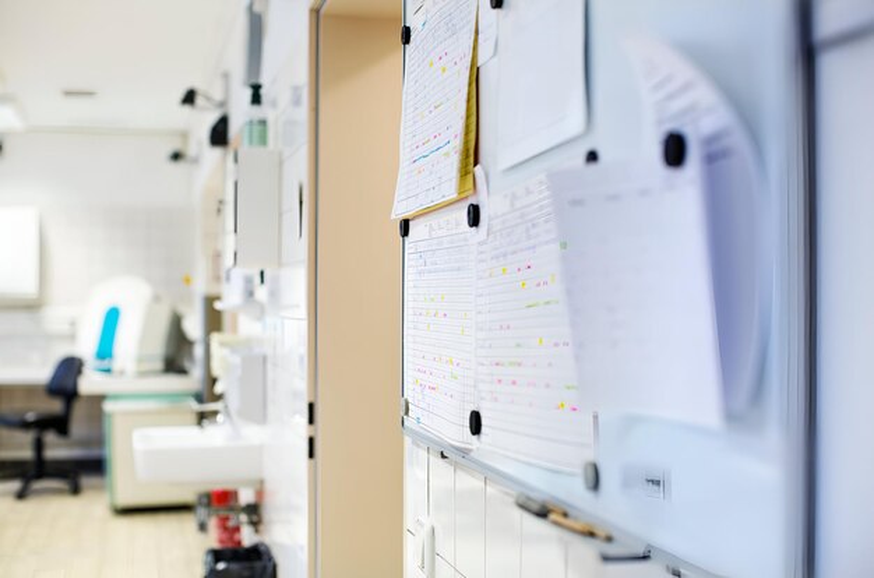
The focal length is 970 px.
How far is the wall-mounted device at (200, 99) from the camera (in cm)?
519.9
